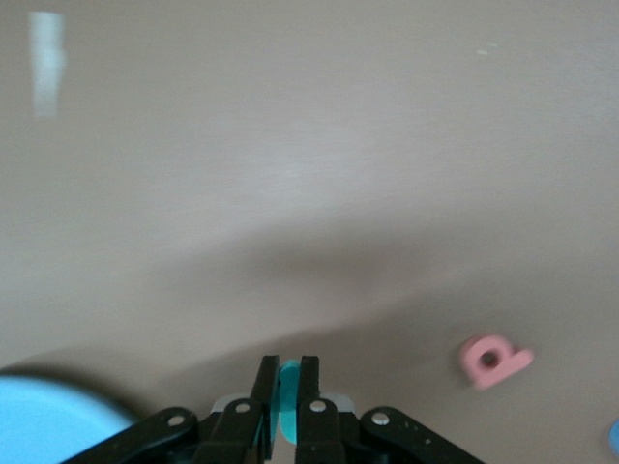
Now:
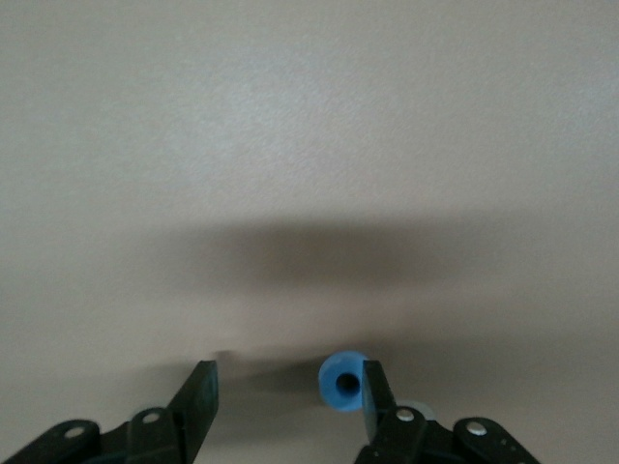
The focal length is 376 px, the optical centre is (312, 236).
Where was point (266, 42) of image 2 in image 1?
[523, 194]
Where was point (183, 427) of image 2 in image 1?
on the gripper
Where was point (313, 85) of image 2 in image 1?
[564, 217]
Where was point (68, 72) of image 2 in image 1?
[379, 247]
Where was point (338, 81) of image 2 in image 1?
[583, 210]
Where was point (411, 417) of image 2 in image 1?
on the gripper
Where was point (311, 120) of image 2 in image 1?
[567, 243]
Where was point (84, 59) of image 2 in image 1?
[390, 235]
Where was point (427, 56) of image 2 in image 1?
out of view
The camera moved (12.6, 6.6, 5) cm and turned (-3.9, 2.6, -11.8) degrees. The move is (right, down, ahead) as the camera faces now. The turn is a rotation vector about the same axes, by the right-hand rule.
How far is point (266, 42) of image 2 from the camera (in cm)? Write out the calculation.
Same point in image 1: (523, 194)
Lens distortion: small
With the camera's turn undone = (523, 194) rotated by (3.9, -2.6, 11.8) degrees = (509, 211)
Shift in x = 509 − 266 = 243 px
Pixels from centre = 509 − 312 = 197 px
Depth = (focal length × move right − pixels from centre × move ahead) / shift = (376 × 12.6 − 197 × 5) / 243 = (4737.6 − 985) / 243 = 3752.6 / 243 = 15.4 cm
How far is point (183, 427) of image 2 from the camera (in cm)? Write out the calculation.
Same point in image 1: it moves with the camera, so can't triangulate
Estimated depth ≈ 11.9 cm
